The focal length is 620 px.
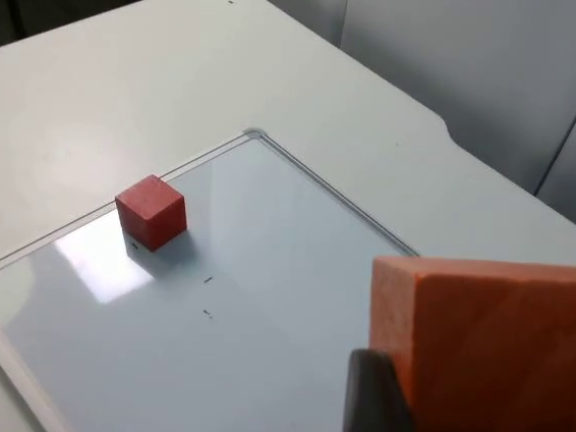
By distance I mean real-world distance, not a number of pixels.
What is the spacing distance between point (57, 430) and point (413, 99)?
2.236 ft

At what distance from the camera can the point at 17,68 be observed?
84.1 centimetres

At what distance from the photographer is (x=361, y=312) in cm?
61.7

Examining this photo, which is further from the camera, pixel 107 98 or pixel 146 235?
pixel 107 98

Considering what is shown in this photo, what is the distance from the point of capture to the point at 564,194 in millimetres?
815

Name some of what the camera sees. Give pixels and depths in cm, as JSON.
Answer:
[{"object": "orange cube", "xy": [505, 354], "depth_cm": 9.7}]

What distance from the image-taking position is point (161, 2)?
3.254 feet

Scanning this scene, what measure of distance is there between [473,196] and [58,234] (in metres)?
0.480

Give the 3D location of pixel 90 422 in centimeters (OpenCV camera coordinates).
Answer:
(-16.5, 17.3, 51.7)

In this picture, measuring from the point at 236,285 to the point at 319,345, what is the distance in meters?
0.104

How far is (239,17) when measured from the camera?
0.984 meters

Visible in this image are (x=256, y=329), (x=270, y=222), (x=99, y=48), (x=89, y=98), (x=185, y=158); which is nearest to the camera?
(x=256, y=329)

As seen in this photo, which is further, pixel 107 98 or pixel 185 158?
pixel 107 98

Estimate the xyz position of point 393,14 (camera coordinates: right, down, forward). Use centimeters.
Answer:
(15.1, -28.9, 90.5)

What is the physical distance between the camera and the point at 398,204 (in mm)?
735

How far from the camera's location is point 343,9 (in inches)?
38.57

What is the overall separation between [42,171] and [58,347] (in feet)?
0.788

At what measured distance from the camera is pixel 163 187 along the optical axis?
0.637m
